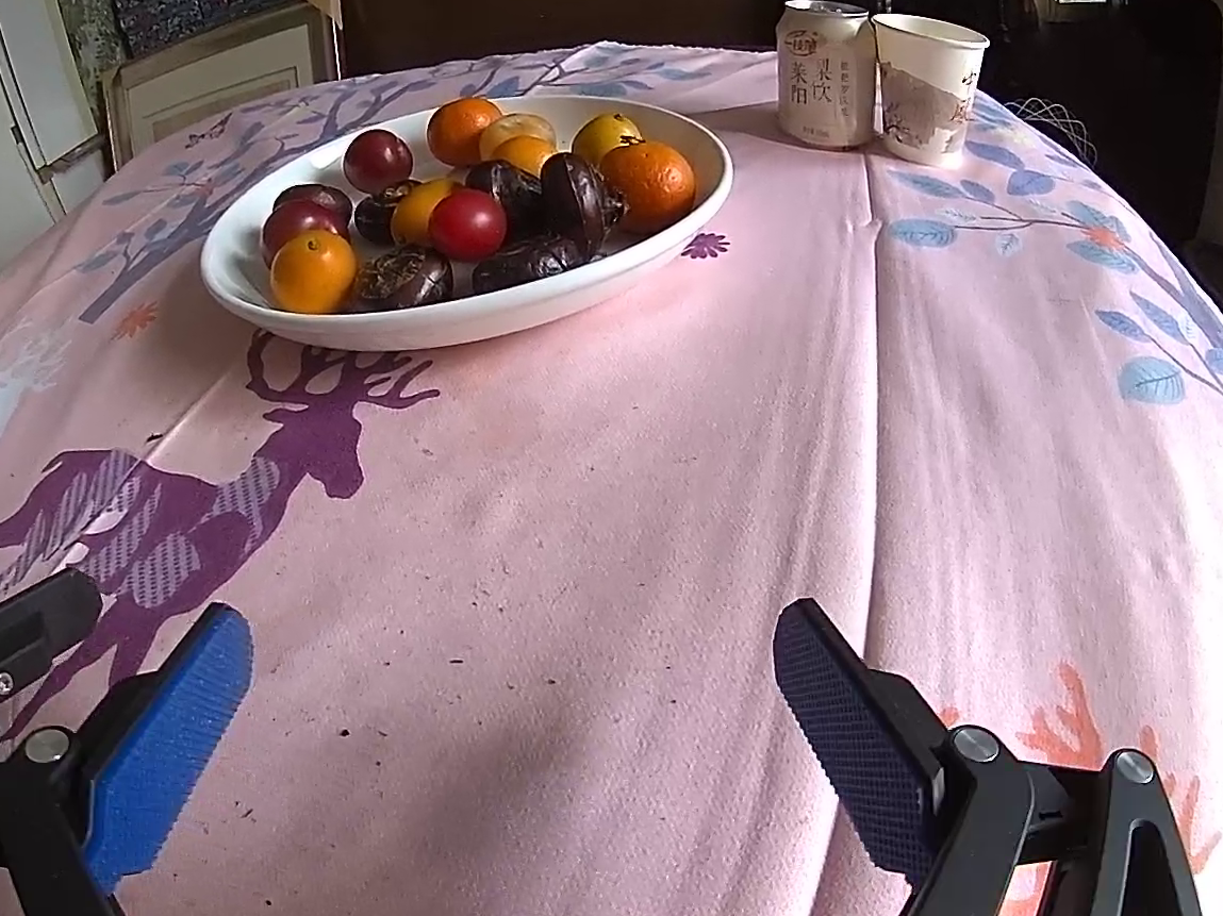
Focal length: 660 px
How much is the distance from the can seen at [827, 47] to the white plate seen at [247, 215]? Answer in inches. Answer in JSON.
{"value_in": 13.7}
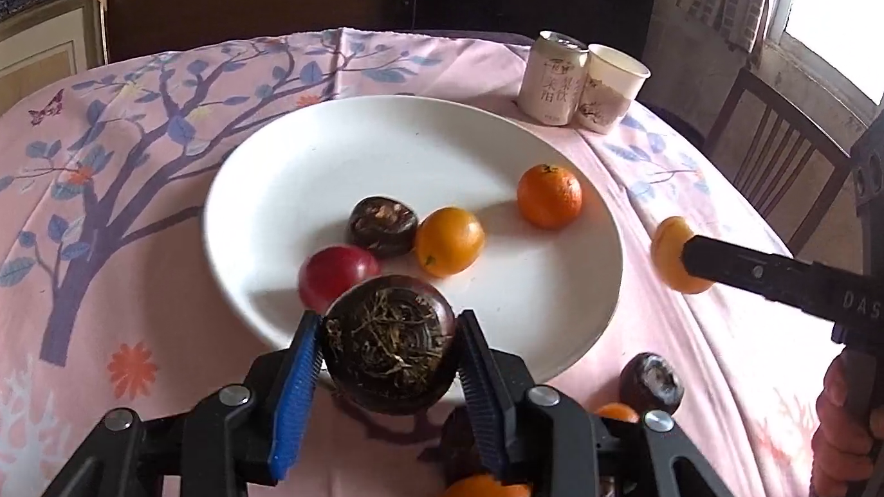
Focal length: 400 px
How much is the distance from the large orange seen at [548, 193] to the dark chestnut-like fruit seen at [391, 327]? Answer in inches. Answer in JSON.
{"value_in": 7.0}
